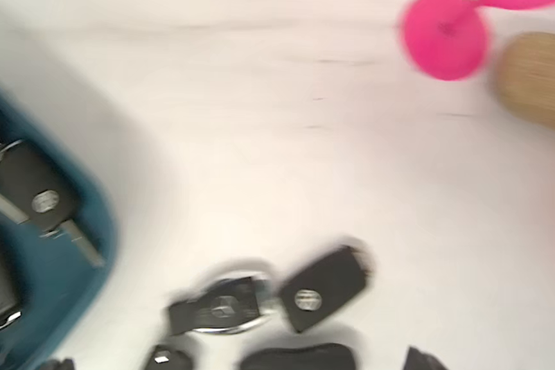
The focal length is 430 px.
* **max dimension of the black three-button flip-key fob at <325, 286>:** 7 centimeters
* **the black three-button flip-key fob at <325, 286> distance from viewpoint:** 30 centimeters
